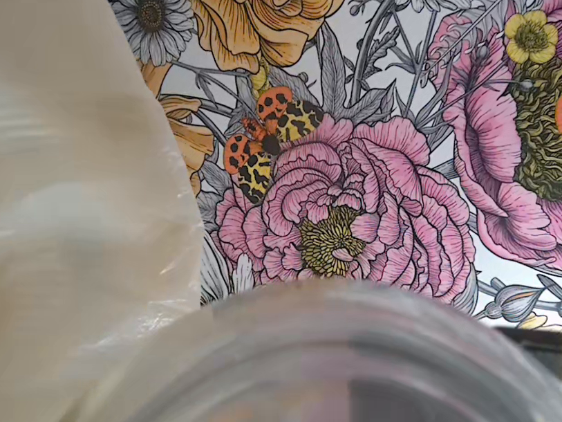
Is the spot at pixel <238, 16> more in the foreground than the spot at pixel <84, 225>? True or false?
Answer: False.
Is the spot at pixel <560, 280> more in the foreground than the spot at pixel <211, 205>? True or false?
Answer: True.
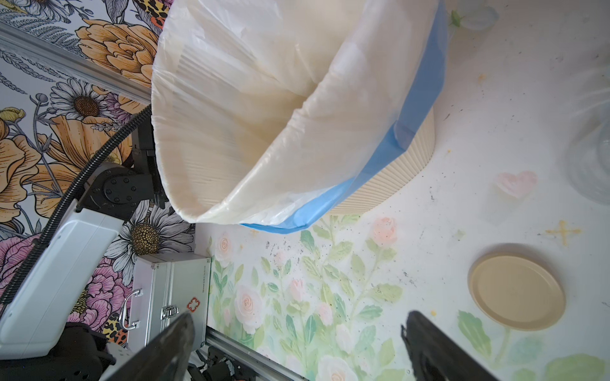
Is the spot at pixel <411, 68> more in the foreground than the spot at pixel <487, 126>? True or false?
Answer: True.
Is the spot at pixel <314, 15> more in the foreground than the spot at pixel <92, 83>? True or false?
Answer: True.
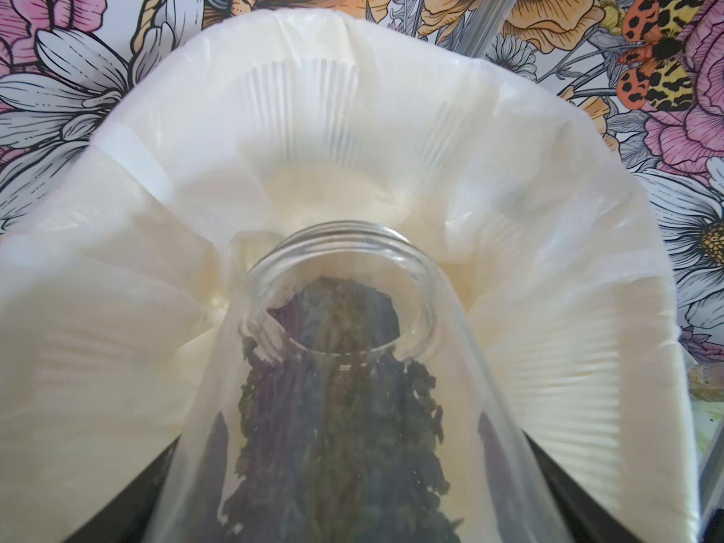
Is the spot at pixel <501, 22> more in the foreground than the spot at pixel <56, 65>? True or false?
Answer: False.
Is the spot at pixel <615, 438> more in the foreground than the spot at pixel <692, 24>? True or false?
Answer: True.
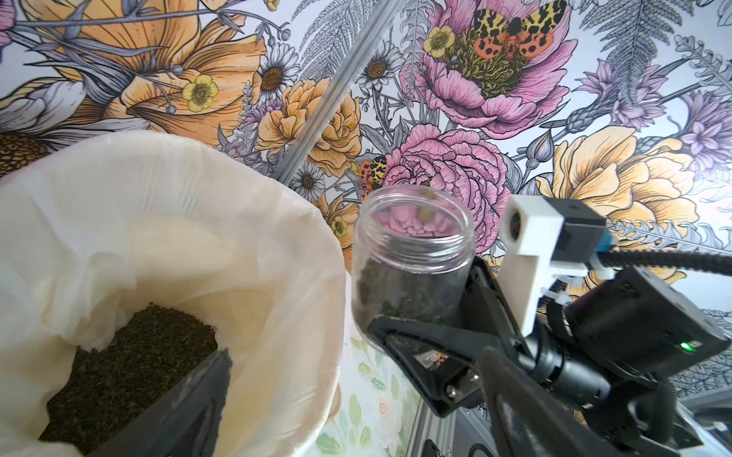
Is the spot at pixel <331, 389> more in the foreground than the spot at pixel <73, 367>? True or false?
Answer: True.
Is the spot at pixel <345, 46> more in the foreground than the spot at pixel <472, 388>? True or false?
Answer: False.
